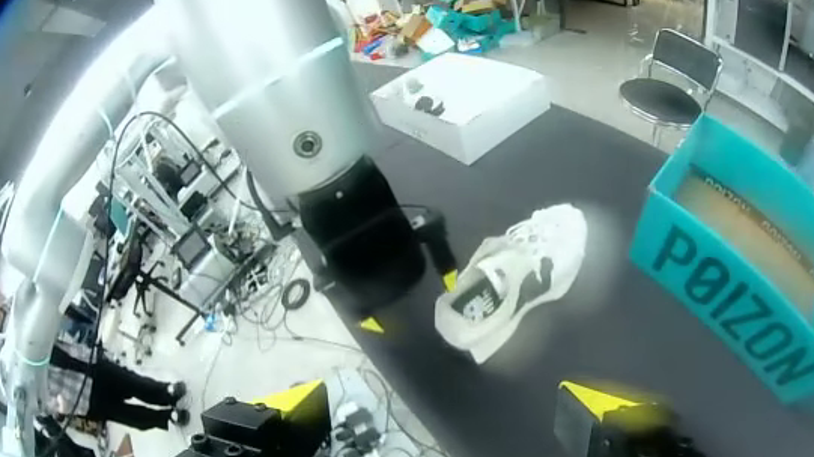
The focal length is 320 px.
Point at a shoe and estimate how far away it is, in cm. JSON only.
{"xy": [516, 274], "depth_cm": 40.4}
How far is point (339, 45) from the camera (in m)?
0.147
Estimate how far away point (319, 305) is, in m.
1.542
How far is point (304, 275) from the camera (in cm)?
166.7
